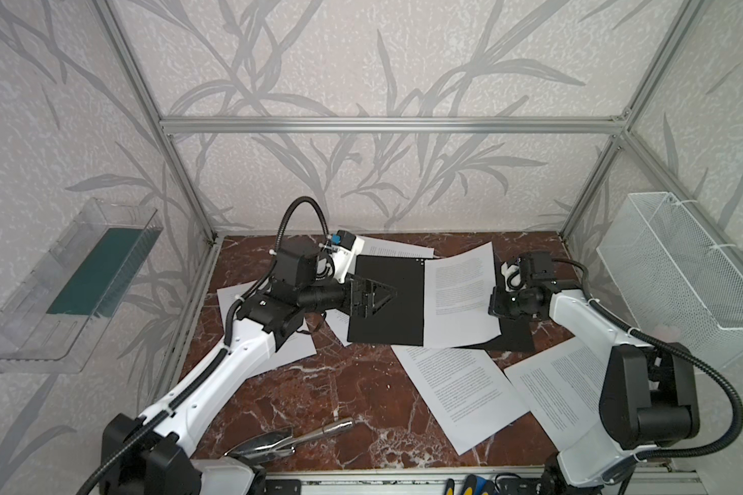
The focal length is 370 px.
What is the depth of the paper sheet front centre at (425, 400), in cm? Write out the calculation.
Opposite edges: (391, 345), (459, 456)
Real size ~ 29.4 cm
Apparent size = sqrt((459 - 391)**2 + (456 - 345)**2) = 130 px
Depth = focal length * real size / apparent size = 370 * 29.4 / 130 = 83.7 cm
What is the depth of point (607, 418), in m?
0.50
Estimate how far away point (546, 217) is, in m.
1.24
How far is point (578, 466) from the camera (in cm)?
61.4
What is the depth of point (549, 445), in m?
0.83
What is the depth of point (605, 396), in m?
0.51
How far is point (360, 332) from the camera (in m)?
1.00
